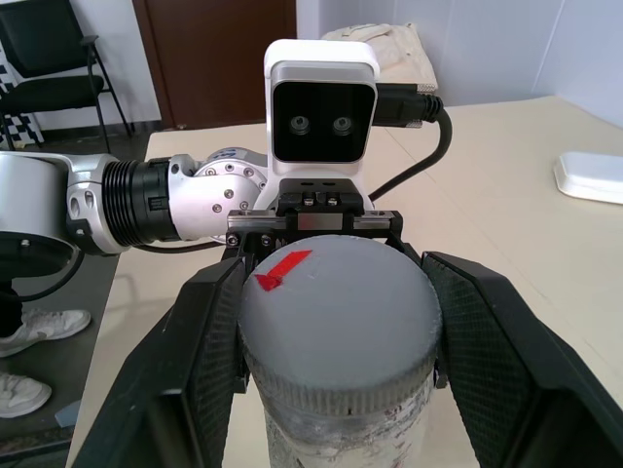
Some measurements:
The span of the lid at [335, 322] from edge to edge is 1.7 in.
